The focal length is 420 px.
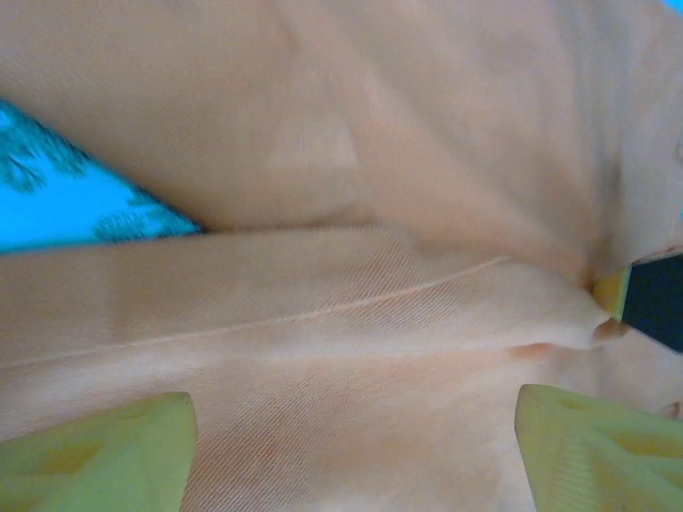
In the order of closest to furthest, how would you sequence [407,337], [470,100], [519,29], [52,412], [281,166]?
[52,412], [281,166], [407,337], [470,100], [519,29]

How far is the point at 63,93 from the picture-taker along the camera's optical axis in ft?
0.343

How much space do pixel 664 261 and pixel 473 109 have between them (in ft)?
0.467

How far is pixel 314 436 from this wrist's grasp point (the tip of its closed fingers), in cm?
7.5

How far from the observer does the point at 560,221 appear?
0.285 m

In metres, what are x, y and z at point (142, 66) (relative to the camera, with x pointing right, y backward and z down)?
(-0.057, -0.116, -0.054)

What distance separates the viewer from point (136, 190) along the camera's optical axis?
0.116 meters

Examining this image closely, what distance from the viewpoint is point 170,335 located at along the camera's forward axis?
123mm

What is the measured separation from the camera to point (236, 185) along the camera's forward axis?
0.443 feet

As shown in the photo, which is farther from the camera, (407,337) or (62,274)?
(407,337)

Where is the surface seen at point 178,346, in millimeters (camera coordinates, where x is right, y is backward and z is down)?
(-50, -125, 27)

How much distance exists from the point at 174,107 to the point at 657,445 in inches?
5.46

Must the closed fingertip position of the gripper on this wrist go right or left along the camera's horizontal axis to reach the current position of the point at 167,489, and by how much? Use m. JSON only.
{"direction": "left", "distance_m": 0.037}

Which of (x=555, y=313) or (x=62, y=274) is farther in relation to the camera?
(x=555, y=313)

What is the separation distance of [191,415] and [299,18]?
0.134m

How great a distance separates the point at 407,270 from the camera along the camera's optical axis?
0.166 m

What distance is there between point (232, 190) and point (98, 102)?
4.3cm

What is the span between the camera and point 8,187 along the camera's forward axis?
98 millimetres

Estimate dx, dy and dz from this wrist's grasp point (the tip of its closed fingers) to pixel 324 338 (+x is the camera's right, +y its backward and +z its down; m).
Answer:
(-0.009, -0.057, -0.005)

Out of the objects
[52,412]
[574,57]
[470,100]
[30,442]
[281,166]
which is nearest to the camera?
[30,442]

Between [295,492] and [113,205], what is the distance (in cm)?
11.8

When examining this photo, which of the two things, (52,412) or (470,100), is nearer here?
(52,412)

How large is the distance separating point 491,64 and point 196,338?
0.672 ft

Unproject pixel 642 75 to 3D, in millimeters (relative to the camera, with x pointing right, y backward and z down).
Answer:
(275, -379, -168)

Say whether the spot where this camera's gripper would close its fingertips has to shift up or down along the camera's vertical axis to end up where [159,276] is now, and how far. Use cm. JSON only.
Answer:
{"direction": "up", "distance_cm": 2.8}

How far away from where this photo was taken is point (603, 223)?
1.095 feet

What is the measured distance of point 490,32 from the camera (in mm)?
223
